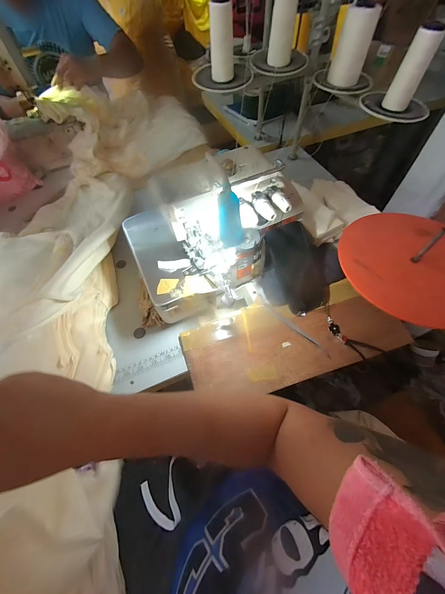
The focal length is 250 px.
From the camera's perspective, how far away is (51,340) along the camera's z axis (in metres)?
0.39

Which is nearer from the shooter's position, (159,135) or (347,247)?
(347,247)

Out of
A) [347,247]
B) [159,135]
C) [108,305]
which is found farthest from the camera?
[159,135]

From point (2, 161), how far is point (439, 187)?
120.7 cm

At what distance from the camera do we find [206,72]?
497 millimetres

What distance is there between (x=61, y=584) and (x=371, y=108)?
80.6cm

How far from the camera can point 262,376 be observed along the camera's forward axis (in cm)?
42.7

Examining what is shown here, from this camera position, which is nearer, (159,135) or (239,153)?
(239,153)

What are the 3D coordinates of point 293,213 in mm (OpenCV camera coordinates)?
(129, -152, 448)

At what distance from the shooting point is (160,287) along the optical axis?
0.41 metres

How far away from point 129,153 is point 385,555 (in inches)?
36.37

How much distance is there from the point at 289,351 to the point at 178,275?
0.24 metres

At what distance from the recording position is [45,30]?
88.6 centimetres

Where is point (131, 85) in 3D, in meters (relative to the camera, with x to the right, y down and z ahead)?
(-0.576, -1.327, 1.548)

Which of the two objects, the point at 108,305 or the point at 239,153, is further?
the point at 108,305

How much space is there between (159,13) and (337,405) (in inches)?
87.07

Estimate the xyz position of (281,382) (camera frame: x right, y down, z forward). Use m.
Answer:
(0.101, 0.146, 0.423)

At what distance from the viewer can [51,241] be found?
0.50 m

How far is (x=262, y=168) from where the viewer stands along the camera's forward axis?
0.39 m

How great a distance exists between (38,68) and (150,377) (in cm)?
122.9

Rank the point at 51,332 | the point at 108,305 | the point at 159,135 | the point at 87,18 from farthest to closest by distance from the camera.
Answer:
the point at 87,18 > the point at 159,135 > the point at 108,305 > the point at 51,332

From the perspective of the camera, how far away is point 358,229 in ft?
1.48

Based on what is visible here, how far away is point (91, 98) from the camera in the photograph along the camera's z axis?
0.82 m
